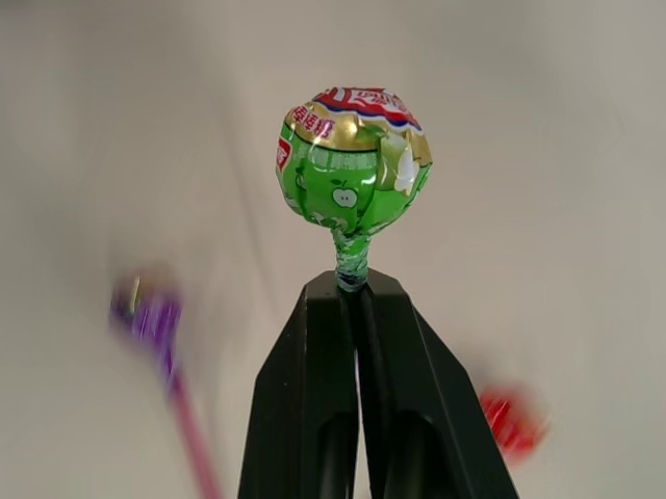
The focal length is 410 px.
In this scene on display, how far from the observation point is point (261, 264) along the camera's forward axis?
200 millimetres

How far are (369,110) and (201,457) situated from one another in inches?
6.29

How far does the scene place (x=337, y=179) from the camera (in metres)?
0.072

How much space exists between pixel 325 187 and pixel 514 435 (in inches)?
6.70

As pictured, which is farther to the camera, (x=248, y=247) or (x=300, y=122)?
(x=248, y=247)

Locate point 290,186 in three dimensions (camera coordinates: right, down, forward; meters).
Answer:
(-0.007, -0.012, 0.077)

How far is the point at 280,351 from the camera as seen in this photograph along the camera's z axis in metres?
0.071

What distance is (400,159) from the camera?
2.88 inches

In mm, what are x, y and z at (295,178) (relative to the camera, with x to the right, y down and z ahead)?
(-6, -13, 76)

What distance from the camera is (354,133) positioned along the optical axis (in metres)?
0.072

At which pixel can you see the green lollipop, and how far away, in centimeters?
(355,173), 7.2 centimeters

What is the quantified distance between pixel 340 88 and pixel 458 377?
5.8 centimetres

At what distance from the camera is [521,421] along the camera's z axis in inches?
7.39

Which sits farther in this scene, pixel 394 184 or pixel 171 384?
pixel 171 384

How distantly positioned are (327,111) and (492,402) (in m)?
0.168

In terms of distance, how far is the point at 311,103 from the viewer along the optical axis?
0.078m

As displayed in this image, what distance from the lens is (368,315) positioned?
0.250 feet
